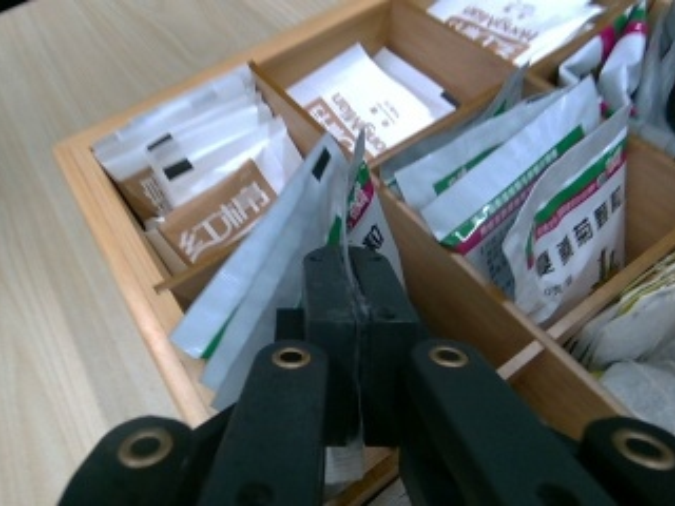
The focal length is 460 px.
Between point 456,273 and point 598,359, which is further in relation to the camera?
point 598,359

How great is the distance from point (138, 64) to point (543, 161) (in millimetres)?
277

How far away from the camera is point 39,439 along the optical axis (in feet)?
0.571

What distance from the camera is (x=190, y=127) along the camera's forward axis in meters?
0.164

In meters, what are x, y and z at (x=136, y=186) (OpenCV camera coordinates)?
(-0.075, -0.025, 0.165)

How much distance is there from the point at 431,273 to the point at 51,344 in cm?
17.0

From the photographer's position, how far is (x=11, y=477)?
0.167m

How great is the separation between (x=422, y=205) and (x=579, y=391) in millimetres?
60

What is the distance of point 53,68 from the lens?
307mm

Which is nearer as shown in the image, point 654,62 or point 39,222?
point 654,62

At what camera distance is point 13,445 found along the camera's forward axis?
173 mm

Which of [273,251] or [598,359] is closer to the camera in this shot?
[273,251]

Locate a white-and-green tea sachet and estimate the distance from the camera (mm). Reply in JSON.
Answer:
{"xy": [298, 243], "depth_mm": 115}

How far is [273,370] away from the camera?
0.219 feet

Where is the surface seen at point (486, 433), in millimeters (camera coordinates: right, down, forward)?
(18, 22, 56)

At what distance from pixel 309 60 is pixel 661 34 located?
0.124 m

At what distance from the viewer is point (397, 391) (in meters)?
0.078

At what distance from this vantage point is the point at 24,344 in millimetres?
196
